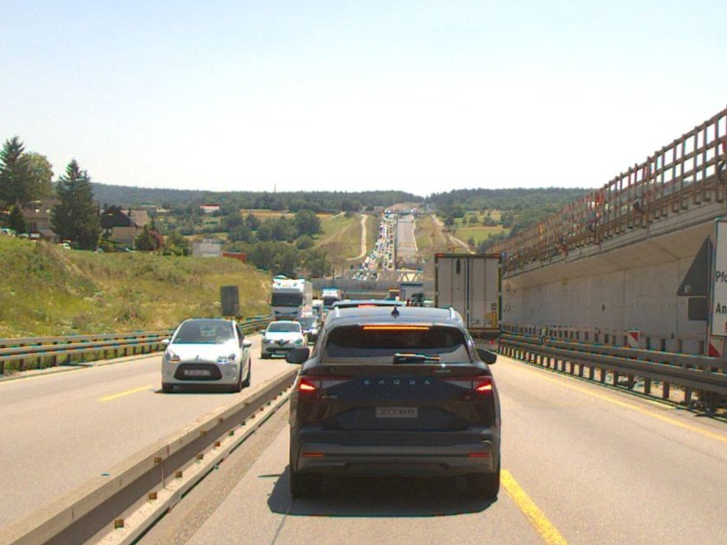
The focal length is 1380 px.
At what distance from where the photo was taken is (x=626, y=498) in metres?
12.0

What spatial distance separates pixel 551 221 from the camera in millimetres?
67864

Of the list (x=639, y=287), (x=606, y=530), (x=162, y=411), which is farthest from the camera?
(x=639, y=287)

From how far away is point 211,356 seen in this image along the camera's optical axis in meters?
30.1

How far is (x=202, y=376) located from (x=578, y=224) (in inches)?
1227

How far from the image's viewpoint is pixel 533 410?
2330 centimetres

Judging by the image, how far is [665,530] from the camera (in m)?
10.0

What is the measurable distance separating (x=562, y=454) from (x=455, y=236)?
37615 millimetres

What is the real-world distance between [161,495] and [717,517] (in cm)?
432

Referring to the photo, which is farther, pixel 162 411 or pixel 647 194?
pixel 647 194

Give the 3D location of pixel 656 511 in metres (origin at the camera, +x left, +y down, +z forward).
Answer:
(-2.36, 1.83, 11.03)

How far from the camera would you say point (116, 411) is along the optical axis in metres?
22.9

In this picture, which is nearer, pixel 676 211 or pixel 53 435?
pixel 53 435

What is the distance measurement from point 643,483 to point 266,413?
8.86m

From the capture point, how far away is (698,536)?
32.1 feet

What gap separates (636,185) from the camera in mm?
45194

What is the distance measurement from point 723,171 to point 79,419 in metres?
19.1

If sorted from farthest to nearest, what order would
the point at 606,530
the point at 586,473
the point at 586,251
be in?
1. the point at 586,251
2. the point at 586,473
3. the point at 606,530

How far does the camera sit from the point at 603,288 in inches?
2299

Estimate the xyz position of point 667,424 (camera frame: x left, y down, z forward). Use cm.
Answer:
(-450, 215, 2033)

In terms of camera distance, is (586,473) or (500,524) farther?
(586,473)

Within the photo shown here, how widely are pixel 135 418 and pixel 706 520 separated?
1207 cm

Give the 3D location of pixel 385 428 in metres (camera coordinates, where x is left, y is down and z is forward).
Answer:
(-0.18, 1.18, 10.97)
